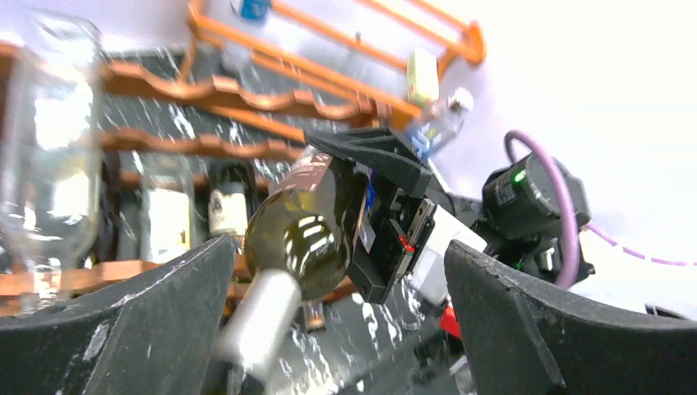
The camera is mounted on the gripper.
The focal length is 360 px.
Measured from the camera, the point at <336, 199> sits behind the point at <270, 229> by 1.6 inches.
